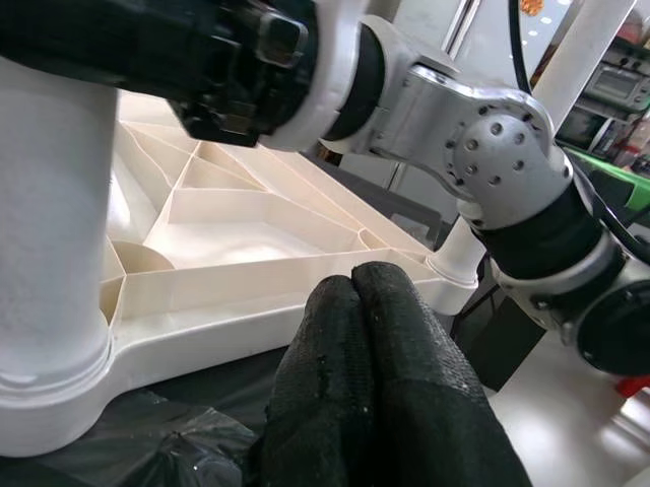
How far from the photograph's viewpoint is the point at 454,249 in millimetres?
353

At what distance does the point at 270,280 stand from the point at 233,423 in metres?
0.096

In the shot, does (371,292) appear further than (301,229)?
No

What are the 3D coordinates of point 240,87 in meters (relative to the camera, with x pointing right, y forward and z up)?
(-0.028, 0.131, 0.050)

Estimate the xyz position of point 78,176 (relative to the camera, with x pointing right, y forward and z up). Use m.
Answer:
(-0.082, 0.136, 0.023)

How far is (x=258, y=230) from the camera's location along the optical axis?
15.25 inches

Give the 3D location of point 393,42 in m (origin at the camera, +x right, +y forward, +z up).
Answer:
(0.026, 0.162, 0.081)

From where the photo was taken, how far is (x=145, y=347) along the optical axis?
19.6 cm

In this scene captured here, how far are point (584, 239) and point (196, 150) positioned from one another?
357 millimetres

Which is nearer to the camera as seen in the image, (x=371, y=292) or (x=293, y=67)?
(x=371, y=292)

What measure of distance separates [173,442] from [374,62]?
190 mm

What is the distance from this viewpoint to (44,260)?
144mm

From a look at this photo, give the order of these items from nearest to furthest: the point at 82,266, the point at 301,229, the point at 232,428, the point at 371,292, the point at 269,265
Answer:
1. the point at 371,292
2. the point at 82,266
3. the point at 232,428
4. the point at 269,265
5. the point at 301,229

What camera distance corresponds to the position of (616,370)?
219mm

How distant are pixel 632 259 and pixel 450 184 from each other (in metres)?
0.104

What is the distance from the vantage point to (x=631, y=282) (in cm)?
20.4

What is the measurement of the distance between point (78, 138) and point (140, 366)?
11.8 centimetres

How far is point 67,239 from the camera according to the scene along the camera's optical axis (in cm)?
14.5

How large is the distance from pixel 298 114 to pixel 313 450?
11.4 centimetres

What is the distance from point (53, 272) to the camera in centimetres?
14.8

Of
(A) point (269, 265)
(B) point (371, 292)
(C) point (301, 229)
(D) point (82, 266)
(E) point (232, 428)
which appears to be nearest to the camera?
(B) point (371, 292)

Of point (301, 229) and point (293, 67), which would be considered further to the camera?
point (301, 229)

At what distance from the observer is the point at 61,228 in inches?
5.57
